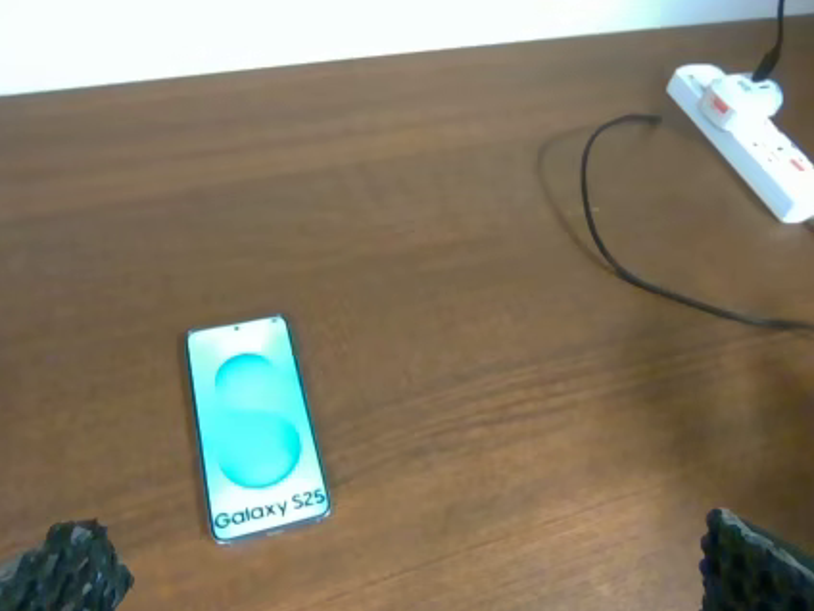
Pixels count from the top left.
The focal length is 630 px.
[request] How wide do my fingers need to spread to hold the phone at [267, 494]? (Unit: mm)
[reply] It's about 69 mm across.
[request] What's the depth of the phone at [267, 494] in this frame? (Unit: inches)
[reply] Roughly 14.4 in.
